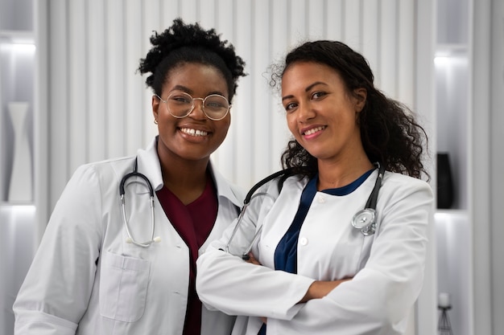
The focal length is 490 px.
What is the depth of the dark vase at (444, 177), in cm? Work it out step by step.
Edge pixels: (445, 152), (445, 209)
Real size ≈ 28.9 cm
Size in the image = 209 - 152 = 57 px
Depth = focal length * real size / size in the image = 490 * 28.9 / 57 = 248.4 cm
